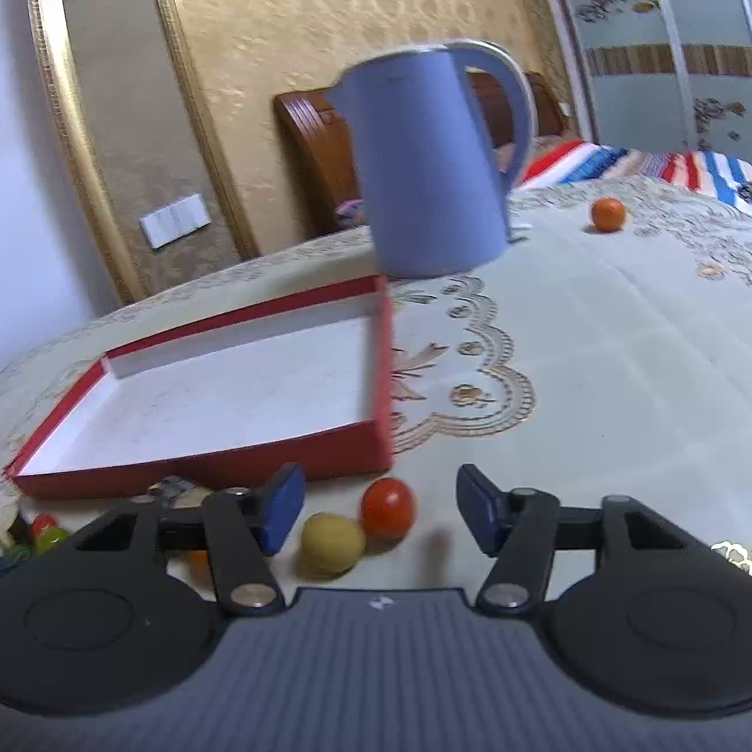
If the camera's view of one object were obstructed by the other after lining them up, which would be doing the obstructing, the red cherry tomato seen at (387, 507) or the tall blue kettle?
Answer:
the red cherry tomato
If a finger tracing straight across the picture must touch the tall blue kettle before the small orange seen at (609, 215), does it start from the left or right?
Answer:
left
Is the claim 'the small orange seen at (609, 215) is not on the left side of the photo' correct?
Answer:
yes
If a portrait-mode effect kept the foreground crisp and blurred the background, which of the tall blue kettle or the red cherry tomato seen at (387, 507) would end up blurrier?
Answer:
the tall blue kettle
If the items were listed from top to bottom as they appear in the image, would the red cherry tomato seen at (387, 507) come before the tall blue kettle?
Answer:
no
